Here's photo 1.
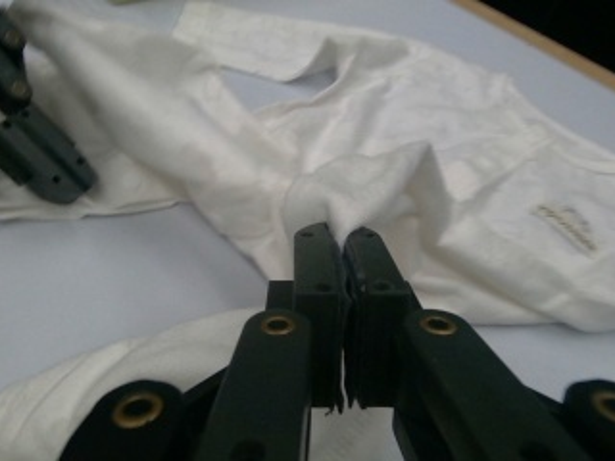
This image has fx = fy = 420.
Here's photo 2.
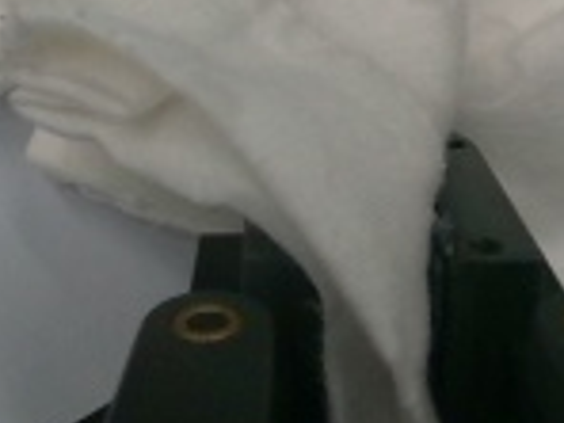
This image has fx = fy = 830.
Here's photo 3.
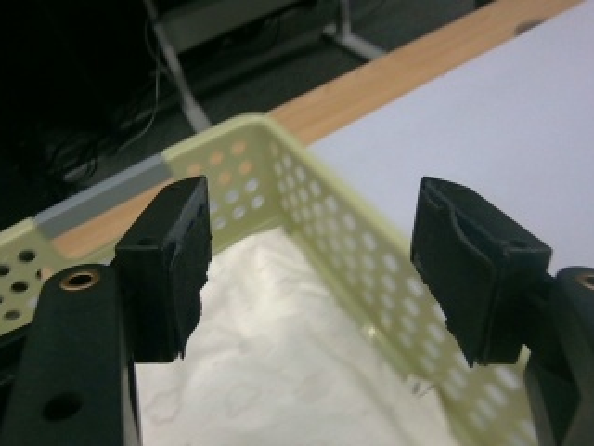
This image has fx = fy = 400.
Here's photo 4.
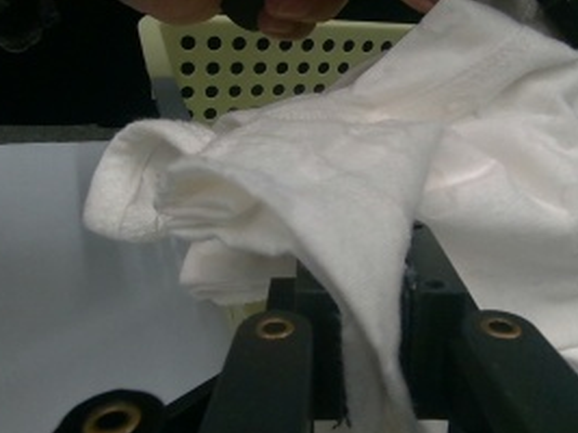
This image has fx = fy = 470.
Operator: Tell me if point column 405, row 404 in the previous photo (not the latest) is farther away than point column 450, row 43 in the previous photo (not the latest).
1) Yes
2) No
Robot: 2
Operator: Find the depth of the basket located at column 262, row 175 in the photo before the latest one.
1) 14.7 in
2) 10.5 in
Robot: 2
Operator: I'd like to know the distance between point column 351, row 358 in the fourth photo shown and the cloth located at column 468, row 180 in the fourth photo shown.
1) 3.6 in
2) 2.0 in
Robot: 2
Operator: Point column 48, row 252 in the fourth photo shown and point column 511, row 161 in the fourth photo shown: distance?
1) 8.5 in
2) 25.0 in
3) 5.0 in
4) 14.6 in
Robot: 1
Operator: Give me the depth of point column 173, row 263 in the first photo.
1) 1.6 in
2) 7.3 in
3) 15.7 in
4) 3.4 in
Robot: 2
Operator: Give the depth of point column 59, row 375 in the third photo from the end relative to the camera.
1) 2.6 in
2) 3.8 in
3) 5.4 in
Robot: 2
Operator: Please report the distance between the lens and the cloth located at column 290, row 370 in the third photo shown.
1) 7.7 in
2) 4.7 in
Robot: 1
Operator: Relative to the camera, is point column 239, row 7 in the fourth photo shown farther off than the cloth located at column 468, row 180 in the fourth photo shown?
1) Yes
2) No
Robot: 1
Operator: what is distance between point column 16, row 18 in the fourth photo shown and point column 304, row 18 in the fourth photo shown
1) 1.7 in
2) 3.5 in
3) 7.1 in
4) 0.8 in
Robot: 2
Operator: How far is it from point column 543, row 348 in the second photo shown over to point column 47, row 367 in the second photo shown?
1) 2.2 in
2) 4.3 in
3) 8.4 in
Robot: 1
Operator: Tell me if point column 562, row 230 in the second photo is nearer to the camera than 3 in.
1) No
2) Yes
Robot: 1
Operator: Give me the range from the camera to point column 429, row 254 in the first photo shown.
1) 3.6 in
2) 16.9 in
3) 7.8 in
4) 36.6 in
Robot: 3
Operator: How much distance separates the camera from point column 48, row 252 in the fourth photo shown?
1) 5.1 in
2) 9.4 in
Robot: 2
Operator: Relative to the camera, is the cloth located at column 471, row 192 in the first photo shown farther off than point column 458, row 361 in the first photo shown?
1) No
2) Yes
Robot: 2
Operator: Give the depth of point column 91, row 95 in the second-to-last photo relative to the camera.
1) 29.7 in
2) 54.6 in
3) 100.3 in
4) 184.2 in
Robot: 2
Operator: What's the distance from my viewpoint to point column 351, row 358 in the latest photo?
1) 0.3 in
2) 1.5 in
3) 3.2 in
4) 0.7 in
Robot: 3
